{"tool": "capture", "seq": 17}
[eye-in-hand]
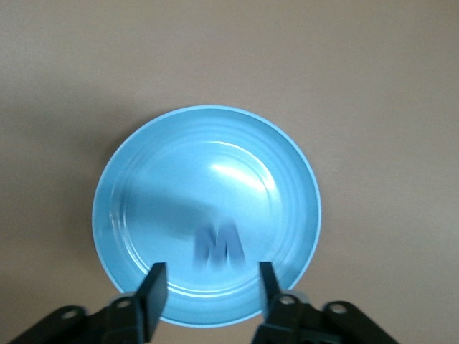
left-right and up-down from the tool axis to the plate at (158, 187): left: 5 cm and up: 4 cm
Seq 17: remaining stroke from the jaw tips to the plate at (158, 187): 9 cm
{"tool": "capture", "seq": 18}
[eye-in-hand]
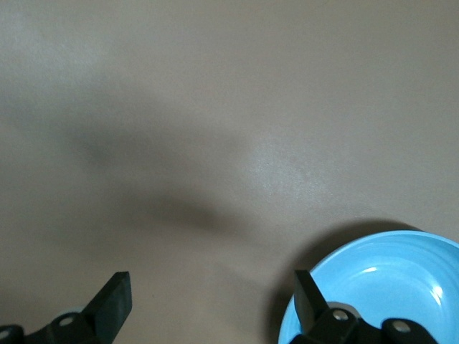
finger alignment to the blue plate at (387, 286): right: 15 cm and down: 5 cm
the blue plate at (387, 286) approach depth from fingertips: 7 cm
